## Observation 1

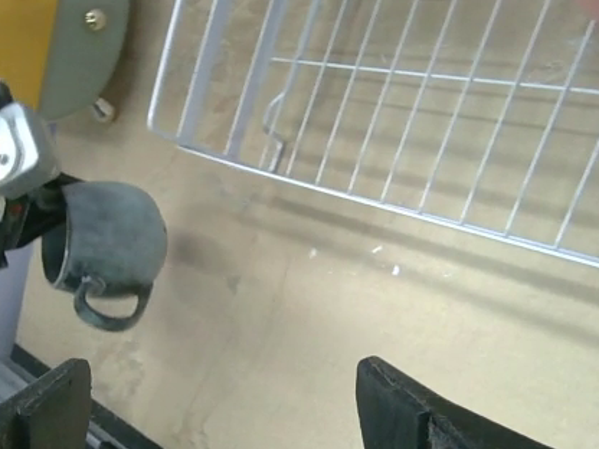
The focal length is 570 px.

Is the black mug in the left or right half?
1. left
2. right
1
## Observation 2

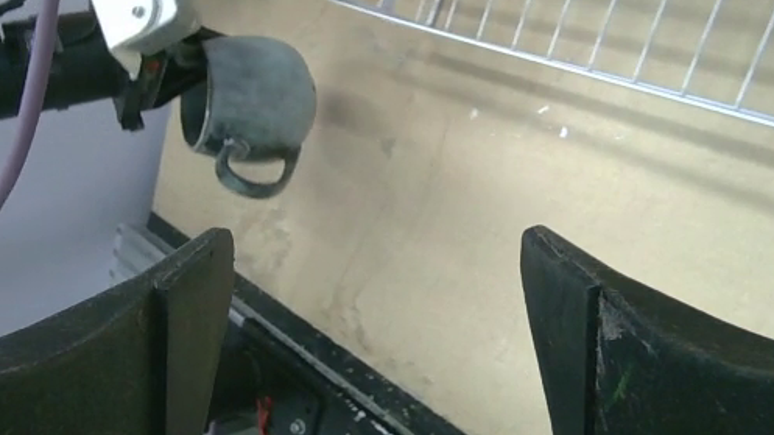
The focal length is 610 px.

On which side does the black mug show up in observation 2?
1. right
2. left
2
